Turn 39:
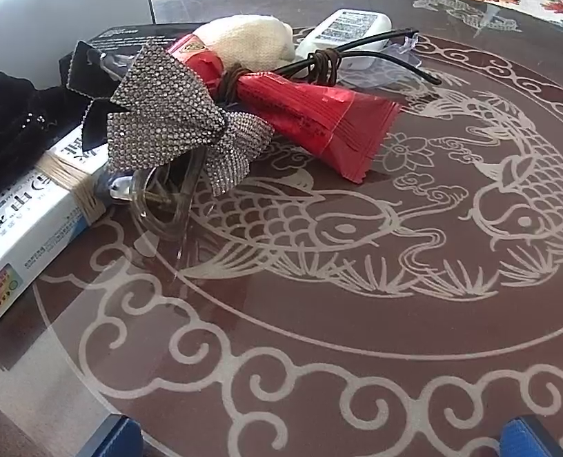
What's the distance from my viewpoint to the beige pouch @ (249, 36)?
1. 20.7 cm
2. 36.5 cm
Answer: 1
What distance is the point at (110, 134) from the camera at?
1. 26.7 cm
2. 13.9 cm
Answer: 2
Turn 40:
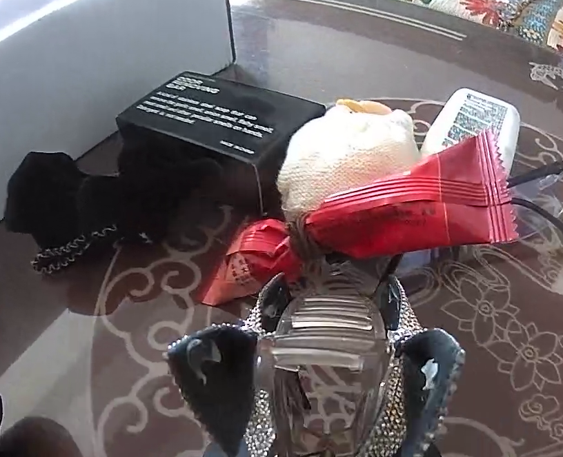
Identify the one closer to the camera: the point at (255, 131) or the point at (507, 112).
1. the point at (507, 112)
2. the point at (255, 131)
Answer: 2
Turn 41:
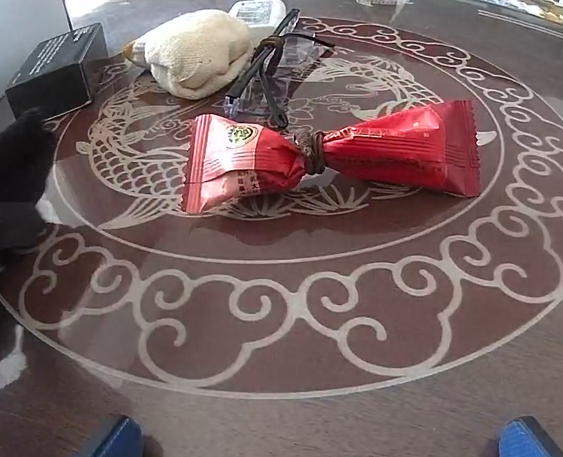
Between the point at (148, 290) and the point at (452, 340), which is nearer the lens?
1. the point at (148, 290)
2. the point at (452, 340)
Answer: 2
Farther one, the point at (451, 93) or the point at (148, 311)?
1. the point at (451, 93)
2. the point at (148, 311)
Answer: 1
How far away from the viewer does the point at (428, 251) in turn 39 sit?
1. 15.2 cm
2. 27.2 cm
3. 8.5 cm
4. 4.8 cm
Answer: 1
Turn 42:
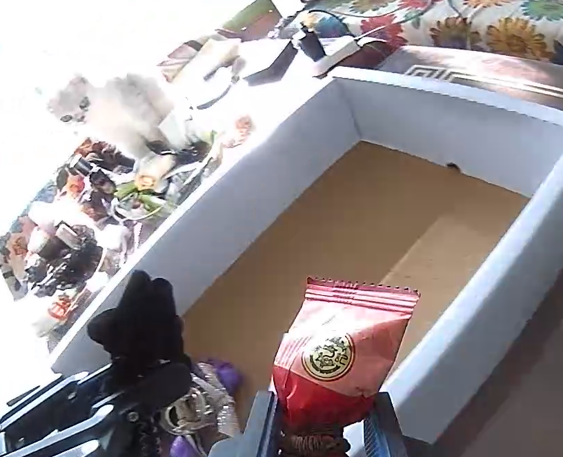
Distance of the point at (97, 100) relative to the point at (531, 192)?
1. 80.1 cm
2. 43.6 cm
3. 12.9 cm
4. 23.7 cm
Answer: 1
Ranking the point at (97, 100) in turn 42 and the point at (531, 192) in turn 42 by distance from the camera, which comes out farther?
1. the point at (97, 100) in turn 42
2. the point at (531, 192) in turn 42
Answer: 1
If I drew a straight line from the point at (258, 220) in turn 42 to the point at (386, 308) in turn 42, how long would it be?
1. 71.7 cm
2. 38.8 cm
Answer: 2
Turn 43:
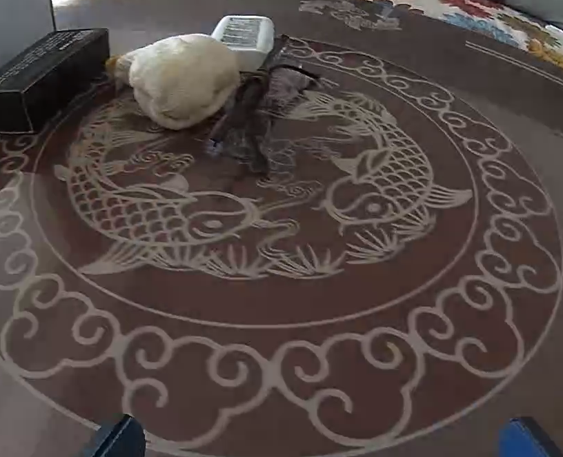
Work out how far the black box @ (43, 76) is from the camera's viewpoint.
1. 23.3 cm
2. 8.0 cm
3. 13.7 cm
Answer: 1
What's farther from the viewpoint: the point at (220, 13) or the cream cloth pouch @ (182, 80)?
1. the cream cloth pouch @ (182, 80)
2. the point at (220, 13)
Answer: 2
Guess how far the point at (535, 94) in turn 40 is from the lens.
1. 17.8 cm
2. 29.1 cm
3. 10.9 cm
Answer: 2
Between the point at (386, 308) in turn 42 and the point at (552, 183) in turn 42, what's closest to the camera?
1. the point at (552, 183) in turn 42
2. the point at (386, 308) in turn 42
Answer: 2
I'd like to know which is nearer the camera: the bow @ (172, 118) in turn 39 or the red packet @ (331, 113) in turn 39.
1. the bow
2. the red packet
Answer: 1
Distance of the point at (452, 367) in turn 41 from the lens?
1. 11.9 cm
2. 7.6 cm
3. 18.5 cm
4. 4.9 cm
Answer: 1
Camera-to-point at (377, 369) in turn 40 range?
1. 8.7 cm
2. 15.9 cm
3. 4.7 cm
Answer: 1
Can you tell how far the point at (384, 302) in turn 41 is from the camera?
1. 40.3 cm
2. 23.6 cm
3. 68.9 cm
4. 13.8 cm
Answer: 4
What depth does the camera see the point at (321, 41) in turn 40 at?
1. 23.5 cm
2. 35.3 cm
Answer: 2
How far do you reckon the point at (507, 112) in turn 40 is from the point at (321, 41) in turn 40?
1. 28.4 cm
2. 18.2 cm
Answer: 2
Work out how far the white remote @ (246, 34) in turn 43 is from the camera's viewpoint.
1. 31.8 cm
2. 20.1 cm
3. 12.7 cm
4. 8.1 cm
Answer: 1
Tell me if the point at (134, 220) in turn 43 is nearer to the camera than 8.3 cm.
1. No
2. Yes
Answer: 1
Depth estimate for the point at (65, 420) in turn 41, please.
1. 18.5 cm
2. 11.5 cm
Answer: 2
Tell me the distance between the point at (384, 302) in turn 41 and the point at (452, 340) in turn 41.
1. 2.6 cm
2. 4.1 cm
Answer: 1
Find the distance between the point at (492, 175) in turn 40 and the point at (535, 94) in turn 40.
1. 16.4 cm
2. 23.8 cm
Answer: 2
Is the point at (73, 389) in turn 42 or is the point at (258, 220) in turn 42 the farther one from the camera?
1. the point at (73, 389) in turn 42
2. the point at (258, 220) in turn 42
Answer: 2
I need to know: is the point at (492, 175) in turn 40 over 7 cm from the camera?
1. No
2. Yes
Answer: 2
